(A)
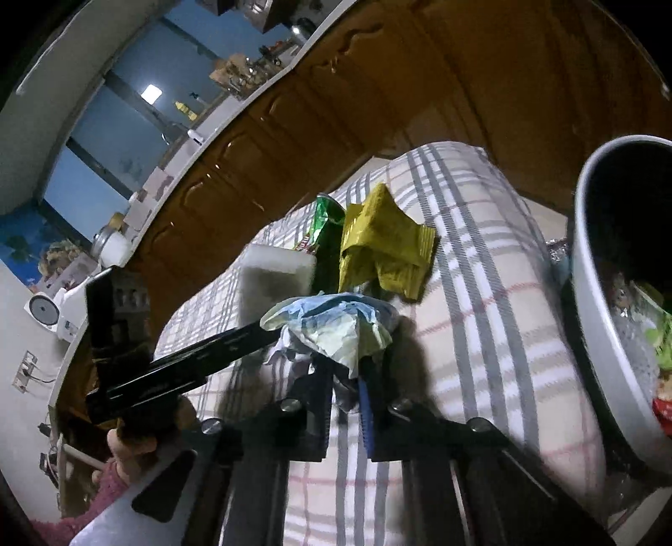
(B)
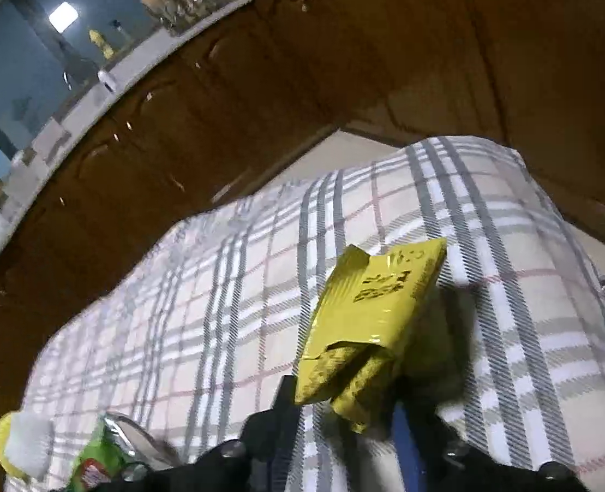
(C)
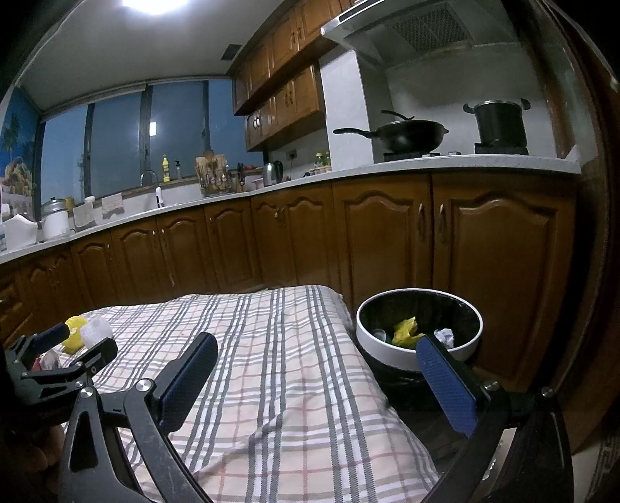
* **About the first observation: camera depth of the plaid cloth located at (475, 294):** 11 centimeters
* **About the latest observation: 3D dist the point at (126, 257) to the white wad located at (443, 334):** 154 centimeters
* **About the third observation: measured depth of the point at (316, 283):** 118 centimeters
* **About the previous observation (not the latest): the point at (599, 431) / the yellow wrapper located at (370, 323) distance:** 7 centimeters
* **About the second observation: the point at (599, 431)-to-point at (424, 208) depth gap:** 9 centimeters
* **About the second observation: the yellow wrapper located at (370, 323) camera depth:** 9 centimeters
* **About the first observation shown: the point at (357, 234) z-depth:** 13 centimeters
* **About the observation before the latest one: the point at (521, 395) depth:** 7 centimeters
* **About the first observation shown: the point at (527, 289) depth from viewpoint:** 9 centimeters
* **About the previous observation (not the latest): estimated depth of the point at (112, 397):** 22 centimeters
